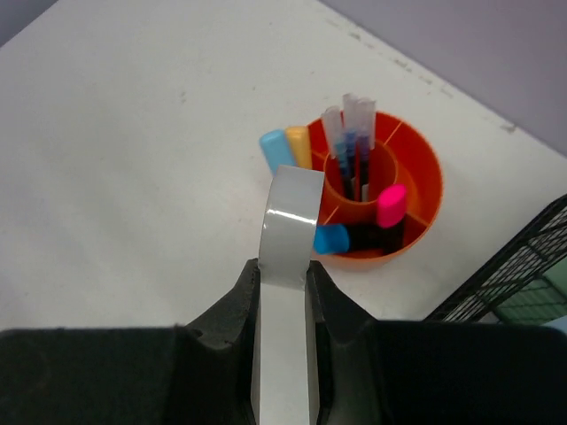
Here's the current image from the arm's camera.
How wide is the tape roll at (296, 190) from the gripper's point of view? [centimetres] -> ~1.9 cm.
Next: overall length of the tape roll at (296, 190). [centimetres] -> ~4.8 cm.
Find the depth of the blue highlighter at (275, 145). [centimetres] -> ~29.4 cm.
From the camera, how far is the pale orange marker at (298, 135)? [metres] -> ~0.307 m.
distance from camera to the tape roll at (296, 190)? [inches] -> ~5.2 in.
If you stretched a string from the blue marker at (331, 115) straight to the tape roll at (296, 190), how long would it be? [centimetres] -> ~16.0 cm.
